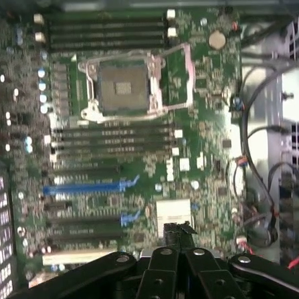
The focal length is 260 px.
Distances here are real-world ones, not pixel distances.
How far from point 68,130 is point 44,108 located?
0.119 ft

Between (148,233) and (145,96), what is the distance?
0.166m

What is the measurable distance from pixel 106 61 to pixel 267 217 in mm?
259

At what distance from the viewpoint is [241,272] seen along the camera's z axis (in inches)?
3.65

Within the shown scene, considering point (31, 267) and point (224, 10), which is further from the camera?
point (31, 267)

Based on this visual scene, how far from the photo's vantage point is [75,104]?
31.6cm

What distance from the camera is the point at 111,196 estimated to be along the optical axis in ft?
1.052

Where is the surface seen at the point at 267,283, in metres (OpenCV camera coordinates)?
(0.041, 0.046, 0.087)

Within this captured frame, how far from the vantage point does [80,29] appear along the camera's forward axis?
31.0 centimetres

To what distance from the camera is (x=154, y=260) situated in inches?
3.83

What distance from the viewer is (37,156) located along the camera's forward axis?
32.0cm

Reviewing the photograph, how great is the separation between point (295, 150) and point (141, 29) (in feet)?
0.779

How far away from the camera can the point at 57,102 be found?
316 mm

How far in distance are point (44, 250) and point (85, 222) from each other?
59mm

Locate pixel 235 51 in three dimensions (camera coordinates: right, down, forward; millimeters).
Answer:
(103, -118, 310)

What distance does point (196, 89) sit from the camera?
1.027ft

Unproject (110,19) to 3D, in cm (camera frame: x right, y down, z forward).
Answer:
(-4.5, -15.1, 30.9)

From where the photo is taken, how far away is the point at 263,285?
0.293 ft

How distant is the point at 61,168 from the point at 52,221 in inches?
2.58
